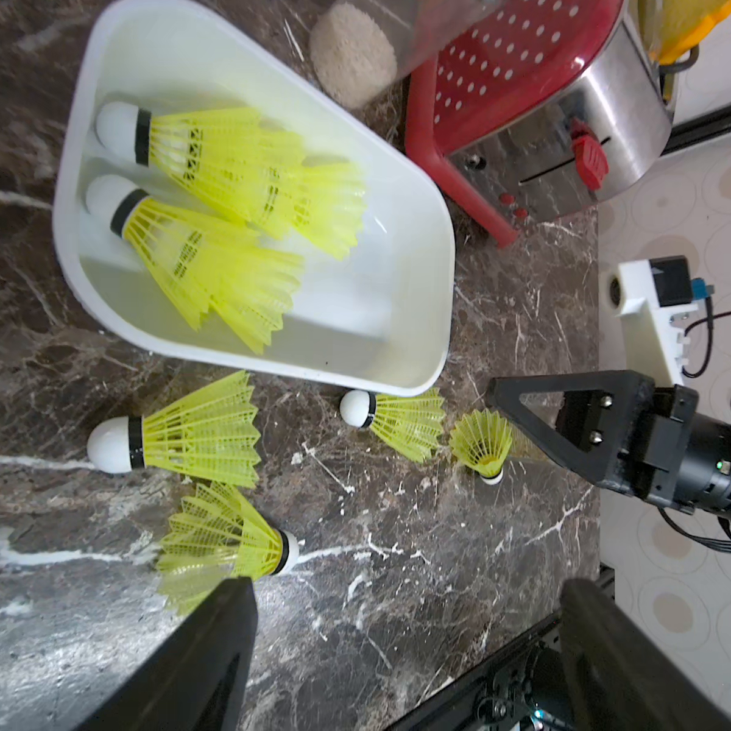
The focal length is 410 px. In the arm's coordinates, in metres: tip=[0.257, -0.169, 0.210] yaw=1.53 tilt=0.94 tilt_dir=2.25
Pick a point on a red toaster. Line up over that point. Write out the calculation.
Red toaster: pixel (541, 127)
Spot straight below the gripper: (154, 484)
Gap right in the image: about 0.231 m
Gap up in the image: about 0.252 m
Image right, in the arm's axes = (cos(yaw), sin(yaw)) = (cos(1.53), sin(1.53)) = (0.041, 0.999)
Image up, in the arm's axes = (-sin(yaw), cos(yaw)) = (-0.999, 0.041)
Move = gap right * image right + gap up * image up = 0.231 * (0.041, 0.999) + 0.252 * (-0.999, 0.041) = (-0.242, 0.241) m
New position = tip + move = (0.257, -0.169) + (-0.242, 0.241) = (0.015, 0.072) m
Distance to move = sqrt((-0.242)^2 + 0.241^2) = 0.342 m
Lined up before the move (within 0.02 m)? 0.342 >= 0.02, so no
